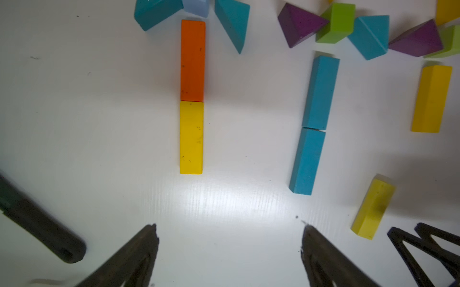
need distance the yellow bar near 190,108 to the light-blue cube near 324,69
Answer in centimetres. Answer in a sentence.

Measured point to point, the yellow bar near 190,108 and the light-blue cube near 324,69 are 19 centimetres apart.

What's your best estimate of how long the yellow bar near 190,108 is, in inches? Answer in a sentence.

Along its longest axis, the yellow bar near 190,108 measures 4 inches.

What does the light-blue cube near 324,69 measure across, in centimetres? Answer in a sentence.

For the light-blue cube near 324,69, the width is 3 centimetres.

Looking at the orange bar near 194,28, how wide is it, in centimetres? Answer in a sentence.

Edge to edge, the orange bar near 194,28 spans 3 centimetres.

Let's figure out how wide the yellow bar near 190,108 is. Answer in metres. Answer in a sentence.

A grasp on the yellow bar near 190,108 requires a jaw opening of about 0.03 metres.

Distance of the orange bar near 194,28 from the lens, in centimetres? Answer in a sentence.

The orange bar near 194,28 appears at a camera distance of 19 centimetres.

